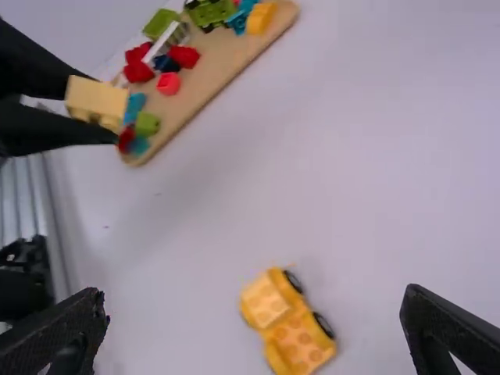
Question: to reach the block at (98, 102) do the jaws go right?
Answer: no

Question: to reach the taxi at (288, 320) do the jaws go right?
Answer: yes

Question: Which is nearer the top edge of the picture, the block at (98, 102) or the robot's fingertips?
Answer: the block at (98, 102)

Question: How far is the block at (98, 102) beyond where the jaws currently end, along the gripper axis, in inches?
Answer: 4.4in

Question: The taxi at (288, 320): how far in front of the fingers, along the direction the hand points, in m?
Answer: 0.128m

